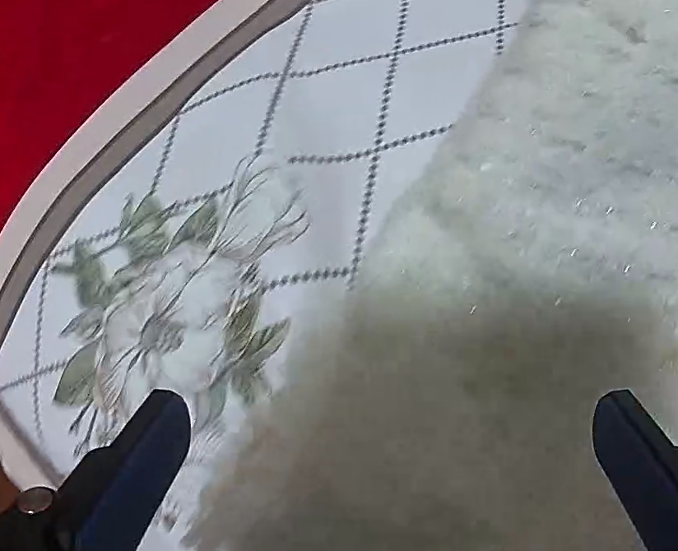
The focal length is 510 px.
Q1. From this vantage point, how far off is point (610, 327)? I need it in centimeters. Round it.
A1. 16 cm

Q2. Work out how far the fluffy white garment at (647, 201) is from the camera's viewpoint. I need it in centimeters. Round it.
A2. 17 cm

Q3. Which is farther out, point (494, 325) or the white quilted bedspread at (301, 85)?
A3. the white quilted bedspread at (301, 85)

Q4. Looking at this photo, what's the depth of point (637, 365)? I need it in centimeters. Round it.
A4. 16 cm

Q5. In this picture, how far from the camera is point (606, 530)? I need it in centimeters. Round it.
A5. 14 cm

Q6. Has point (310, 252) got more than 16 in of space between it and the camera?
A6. nope

